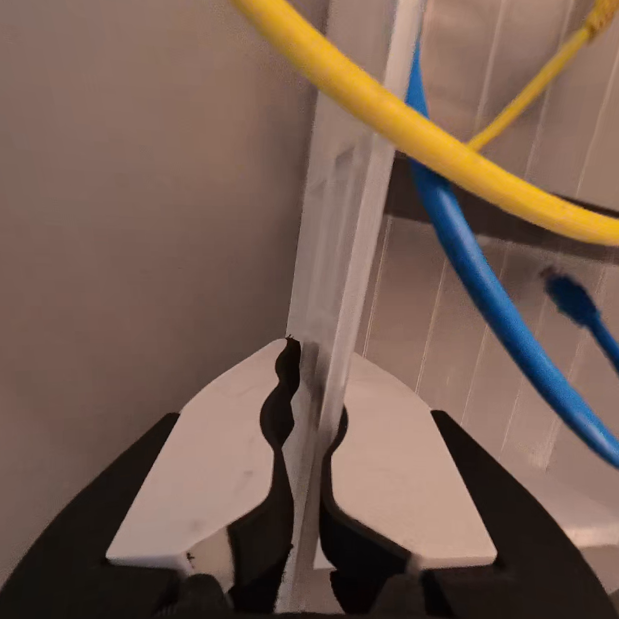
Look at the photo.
1. What's the range from the camera to the spot at (x=510, y=250)?
Approximately 19.4 cm.
2. How far from the camera would you say the spot at (x=432, y=99) is?
Depth: 18.6 cm.
3. What's the range from the camera to the spot at (x=168, y=126)?
Roughly 16.9 cm from the viewpoint.
4. Determine the additional camera distance of the spot at (x=389, y=381) over the spot at (x=399, y=531).
I'd say 4.1 cm.
